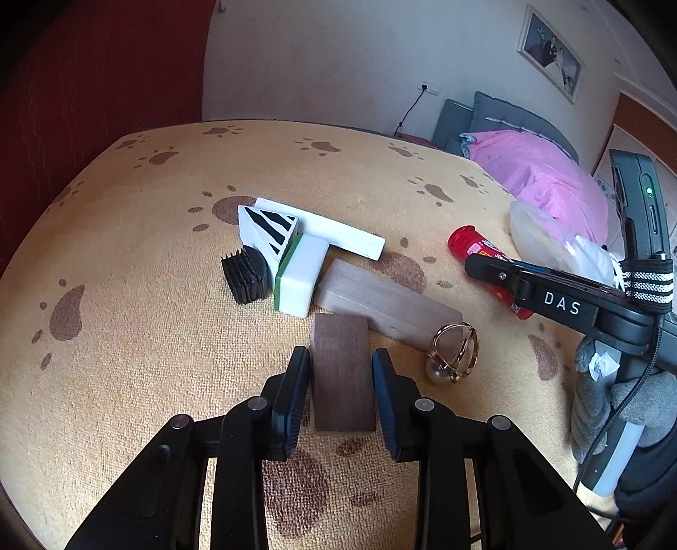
Checking point (481, 344) against point (410, 276), the one with less depth is point (481, 344).
Comparing point (479, 416) and point (510, 174), the more distant object is point (510, 174).
Of point (466, 235) and point (209, 452), the lower depth value goes to point (209, 452).
The direct distance between point (479, 416) and point (510, 174) works out to one thousand four hundred twelve millimetres.
The picture puts point (463, 108) at a depth of one thousand two hundred ninety-seven millimetres.
